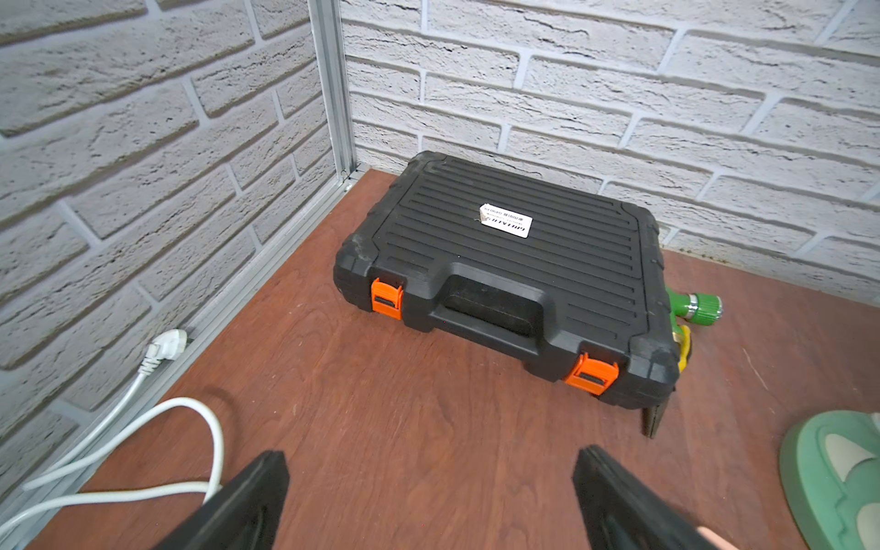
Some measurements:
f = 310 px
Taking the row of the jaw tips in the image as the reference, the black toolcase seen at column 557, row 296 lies above it.
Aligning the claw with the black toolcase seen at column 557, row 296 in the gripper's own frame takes 5.1 inches right and 2.9 inches down.
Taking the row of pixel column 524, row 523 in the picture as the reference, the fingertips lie above it.
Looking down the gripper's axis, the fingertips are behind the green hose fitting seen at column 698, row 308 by 10.7 inches.
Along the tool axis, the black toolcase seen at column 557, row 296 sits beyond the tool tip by 8.6 inches.
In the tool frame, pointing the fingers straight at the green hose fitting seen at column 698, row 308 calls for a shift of 13.2 inches right and 4.7 inches down.
